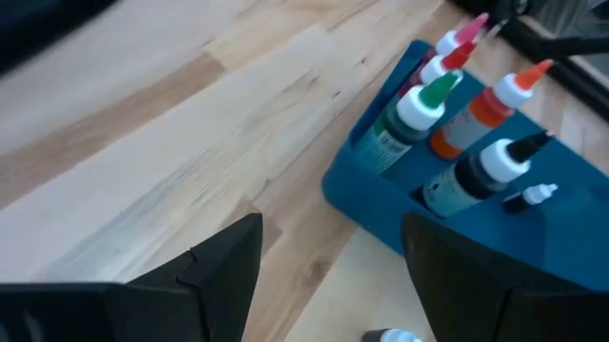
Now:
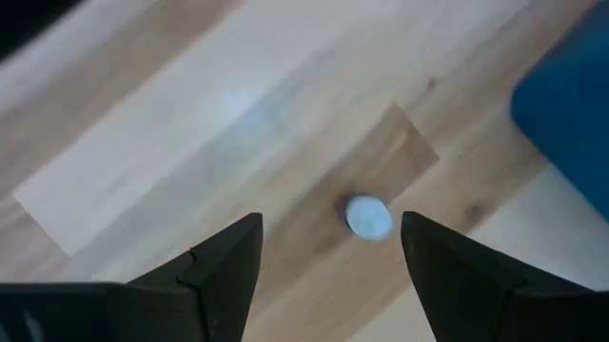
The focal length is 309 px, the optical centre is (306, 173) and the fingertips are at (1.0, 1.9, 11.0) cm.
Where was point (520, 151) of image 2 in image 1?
[336, 221]
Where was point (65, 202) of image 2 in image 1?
out of view
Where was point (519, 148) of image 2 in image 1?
[334, 220]
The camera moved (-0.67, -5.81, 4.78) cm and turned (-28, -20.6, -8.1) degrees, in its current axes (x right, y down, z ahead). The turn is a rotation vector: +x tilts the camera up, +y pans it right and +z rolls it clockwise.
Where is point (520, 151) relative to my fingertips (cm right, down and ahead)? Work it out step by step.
Match in image 1: (336, 221)
Lens distortion: small
Without the rotation = (336, 221) rotated by (28, 20.6, 8.1) degrees = (467, 75)
Shift in y = 75 - 151 = -76 px
Pixels from centre = 75 - 173 = -98 px
Depth = (focal length * move down - pixels from centre * move ahead) / shift = (309 * (-5.81) - (-98) * 4.78) / (-76) = (-1795.29 - (-468.44)) / (-76) = -1326.85 / (-76) = 17.5 cm
Right of the camera ~ 12.3 cm
Down from the camera ~ -1.3 cm
Offset = (right, down, depth) - fingertips = (12.3, -1.3, 17.5) - (1.0, 1.9, 11.0) = (11.3, -3.2, 6.5) cm
Would the fingertips close on that exact spot? no
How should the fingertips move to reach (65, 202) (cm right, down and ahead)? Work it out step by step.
Match in image 1: out of view, so can't triangulate
Estimated depth ~ 16.0 cm
Right of the camera ~ -12.7 cm
Down from the camera ~ 1.5 cm
Offset = (right, down, depth) - fingertips = (-12.7, 1.5, 16.0) - (1.0, 1.9, 11.0) = (-13.7, -0.4, 5.0) cm
Would the fingertips close on that exact spot? no
